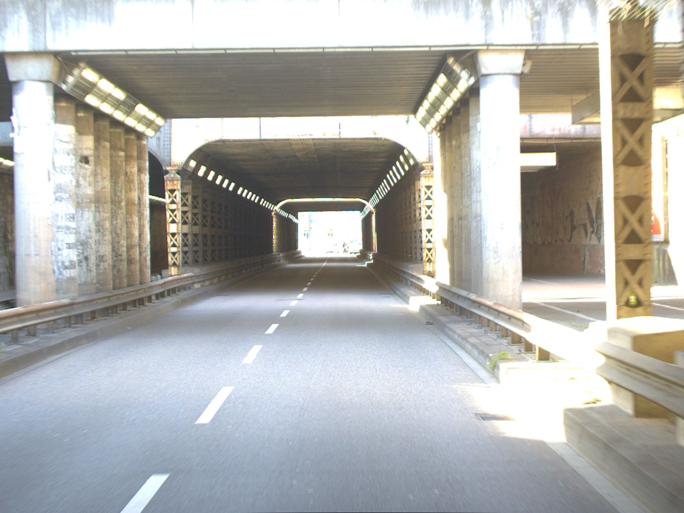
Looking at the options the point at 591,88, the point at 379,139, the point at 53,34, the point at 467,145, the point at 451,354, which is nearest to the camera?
the point at 451,354

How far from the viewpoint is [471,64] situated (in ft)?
80.4

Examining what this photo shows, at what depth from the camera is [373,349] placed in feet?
70.2

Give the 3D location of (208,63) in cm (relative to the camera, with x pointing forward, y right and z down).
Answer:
(2584, -235, -337)

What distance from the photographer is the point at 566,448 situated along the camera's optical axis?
11.6m

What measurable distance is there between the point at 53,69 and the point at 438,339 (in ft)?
25.4

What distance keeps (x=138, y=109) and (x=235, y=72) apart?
190 inches

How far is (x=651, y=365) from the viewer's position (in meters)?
10.6

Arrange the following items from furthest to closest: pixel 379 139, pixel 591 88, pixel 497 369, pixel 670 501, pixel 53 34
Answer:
1. pixel 379 139
2. pixel 591 88
3. pixel 53 34
4. pixel 497 369
5. pixel 670 501

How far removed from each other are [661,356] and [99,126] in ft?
62.0

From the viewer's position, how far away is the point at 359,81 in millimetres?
28648

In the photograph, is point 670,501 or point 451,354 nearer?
point 670,501

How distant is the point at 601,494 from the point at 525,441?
2.63 metres

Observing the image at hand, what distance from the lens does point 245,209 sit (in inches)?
2648

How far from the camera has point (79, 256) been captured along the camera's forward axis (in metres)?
26.3

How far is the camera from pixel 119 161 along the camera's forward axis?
30.4 meters

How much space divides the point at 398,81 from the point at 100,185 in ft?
20.1

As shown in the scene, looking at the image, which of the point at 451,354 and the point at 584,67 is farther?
the point at 584,67

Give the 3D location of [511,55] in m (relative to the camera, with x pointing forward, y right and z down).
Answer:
(24.15, 2.81, -3.30)

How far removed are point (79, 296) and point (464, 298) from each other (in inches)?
291

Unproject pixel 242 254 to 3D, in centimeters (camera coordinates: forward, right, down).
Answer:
(6566, -445, -11)

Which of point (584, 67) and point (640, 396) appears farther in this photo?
point (584, 67)

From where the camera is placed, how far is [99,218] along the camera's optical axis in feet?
93.0
